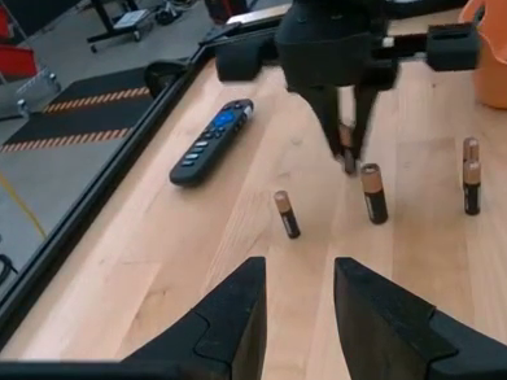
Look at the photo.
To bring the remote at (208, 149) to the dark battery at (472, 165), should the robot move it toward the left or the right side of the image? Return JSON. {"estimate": "right"}
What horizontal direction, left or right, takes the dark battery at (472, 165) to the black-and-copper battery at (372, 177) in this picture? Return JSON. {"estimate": "left"}
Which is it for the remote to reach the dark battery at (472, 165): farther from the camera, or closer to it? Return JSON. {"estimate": "closer"}
